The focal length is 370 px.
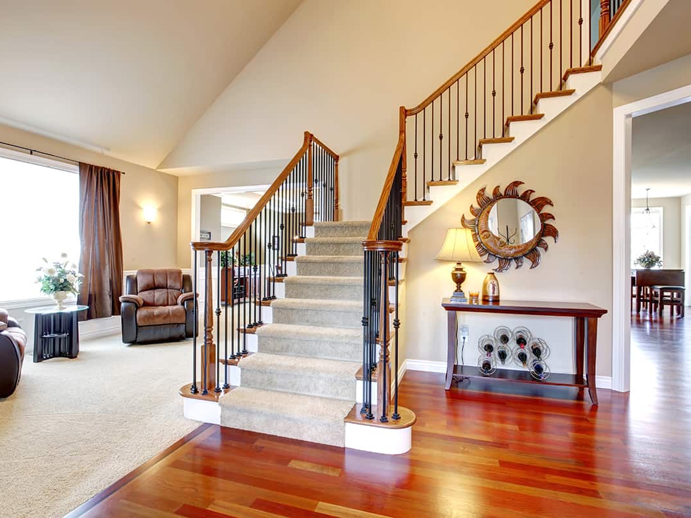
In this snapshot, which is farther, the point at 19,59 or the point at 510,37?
the point at 510,37

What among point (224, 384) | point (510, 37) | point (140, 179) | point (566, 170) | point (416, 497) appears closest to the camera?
point (416, 497)

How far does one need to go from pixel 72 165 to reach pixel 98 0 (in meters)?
2.16

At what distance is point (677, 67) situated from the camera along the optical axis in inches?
115

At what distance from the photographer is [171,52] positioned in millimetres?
4555

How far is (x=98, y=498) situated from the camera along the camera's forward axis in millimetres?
1707

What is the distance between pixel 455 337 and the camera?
10.7 ft

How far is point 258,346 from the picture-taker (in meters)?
2.89

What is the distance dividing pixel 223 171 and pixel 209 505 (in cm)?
527

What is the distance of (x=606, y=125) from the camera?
327 cm

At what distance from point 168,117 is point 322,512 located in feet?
17.9

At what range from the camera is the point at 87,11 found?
358 cm

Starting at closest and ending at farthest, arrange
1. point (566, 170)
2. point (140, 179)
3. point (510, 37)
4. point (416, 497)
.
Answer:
point (416, 497)
point (566, 170)
point (510, 37)
point (140, 179)

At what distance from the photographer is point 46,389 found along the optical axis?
3.05m

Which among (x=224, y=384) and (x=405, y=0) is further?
(x=405, y=0)

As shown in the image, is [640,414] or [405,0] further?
[405,0]

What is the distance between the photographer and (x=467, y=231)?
135 inches

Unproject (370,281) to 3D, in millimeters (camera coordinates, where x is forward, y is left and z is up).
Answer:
(2358, -158, -142)

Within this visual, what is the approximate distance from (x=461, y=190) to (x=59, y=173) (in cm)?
501

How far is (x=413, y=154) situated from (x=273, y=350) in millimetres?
3158

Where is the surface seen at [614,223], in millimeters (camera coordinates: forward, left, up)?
(3236, -2294, 306)

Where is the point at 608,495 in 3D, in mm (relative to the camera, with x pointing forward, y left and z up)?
(1822, -1261, -1135)

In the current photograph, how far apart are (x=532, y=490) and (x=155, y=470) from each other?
76.1 inches
